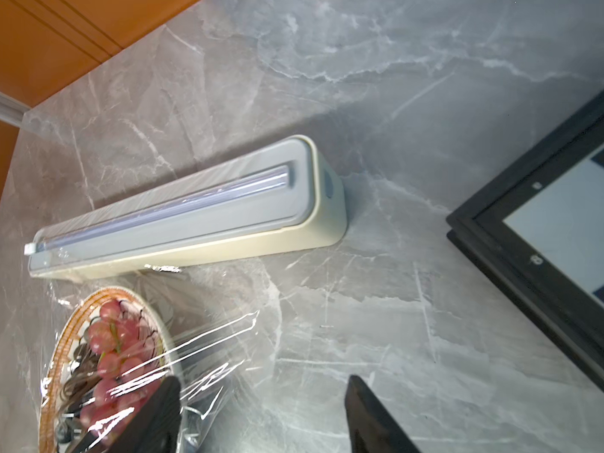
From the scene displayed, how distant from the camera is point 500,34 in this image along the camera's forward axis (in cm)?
19.8

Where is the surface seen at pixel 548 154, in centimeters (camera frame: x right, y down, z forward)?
(10.4, -2.9, 14.1)

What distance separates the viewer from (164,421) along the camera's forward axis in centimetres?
7.6

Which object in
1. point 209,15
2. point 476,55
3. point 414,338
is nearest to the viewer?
point 414,338

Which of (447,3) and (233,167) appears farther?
(447,3)

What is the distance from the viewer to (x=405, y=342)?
0.182 metres

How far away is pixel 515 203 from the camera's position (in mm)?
143

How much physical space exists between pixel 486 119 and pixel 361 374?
0.163 m

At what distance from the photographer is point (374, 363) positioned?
18.6 centimetres

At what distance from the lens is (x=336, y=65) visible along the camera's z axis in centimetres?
24.6

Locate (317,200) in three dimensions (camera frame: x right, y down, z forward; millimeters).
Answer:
(7, -13, 160)

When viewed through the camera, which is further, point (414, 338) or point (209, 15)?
point (209, 15)

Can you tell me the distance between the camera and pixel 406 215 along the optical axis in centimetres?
19.7

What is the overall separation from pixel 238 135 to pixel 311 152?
5.34 inches

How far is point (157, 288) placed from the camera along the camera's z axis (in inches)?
11.13

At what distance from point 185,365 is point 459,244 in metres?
0.231

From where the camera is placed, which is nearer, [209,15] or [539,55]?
[539,55]

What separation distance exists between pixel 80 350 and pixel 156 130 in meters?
0.246

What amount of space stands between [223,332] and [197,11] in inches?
14.62

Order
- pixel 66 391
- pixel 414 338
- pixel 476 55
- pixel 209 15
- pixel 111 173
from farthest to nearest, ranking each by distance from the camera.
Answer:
pixel 111 173
pixel 209 15
pixel 66 391
pixel 476 55
pixel 414 338

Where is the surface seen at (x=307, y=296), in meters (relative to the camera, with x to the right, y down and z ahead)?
(0.002, 0.048, 0.213)

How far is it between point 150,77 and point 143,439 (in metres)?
0.431

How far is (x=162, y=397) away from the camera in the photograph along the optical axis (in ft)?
0.255
